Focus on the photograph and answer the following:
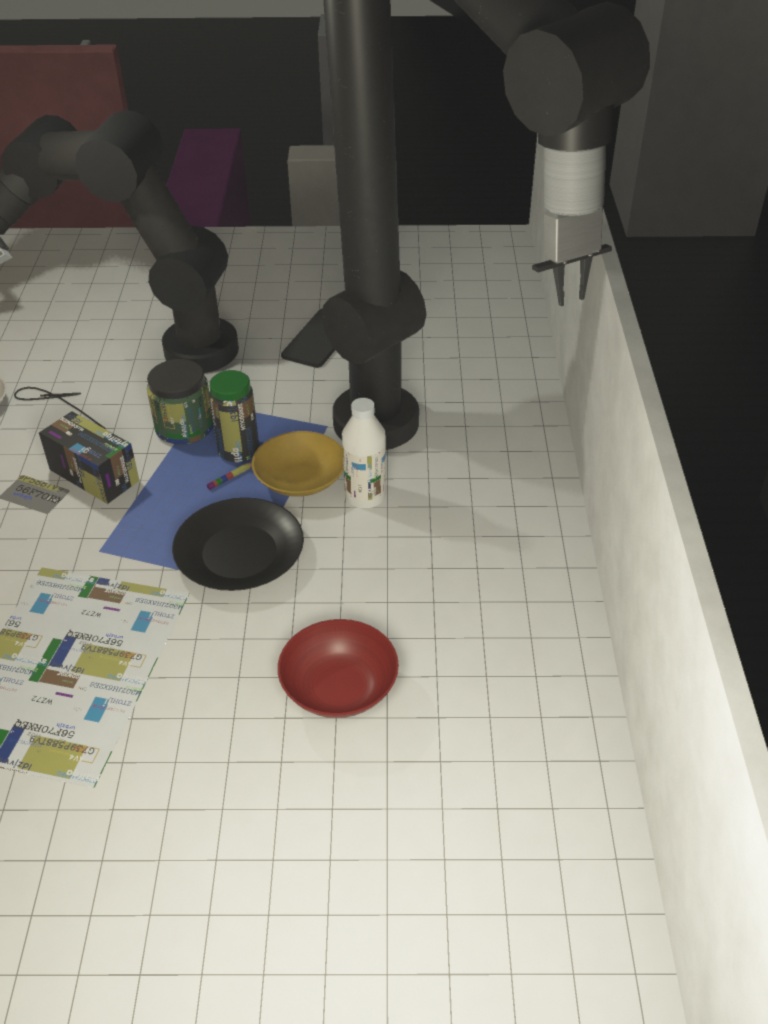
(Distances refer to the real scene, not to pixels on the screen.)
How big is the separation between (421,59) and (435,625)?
4.27 meters

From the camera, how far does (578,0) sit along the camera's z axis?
445.8 centimetres

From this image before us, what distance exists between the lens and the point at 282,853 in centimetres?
112.3

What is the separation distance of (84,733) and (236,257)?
1.06 metres

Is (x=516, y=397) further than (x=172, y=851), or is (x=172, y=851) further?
(x=516, y=397)

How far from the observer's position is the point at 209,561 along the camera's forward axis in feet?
4.68

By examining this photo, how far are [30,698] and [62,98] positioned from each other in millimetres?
2450

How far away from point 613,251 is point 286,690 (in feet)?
2.28

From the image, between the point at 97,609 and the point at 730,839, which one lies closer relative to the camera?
the point at 730,839

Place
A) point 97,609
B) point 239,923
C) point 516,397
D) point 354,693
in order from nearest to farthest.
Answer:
point 239,923 < point 354,693 < point 97,609 < point 516,397

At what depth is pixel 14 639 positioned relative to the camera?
133.7 centimetres

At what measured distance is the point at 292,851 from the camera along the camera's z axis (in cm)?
112.5

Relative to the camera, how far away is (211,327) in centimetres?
171.9

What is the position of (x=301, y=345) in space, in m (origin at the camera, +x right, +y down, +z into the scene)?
(-0.137, -0.277, 1.780)

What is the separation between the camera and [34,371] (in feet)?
5.74

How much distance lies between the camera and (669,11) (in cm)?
324.2

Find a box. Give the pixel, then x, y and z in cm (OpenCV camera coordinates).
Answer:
[89, 456], at (-40.8, -7.7, 148.0)

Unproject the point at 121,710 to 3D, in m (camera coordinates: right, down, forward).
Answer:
(-0.309, 0.233, 1.257)
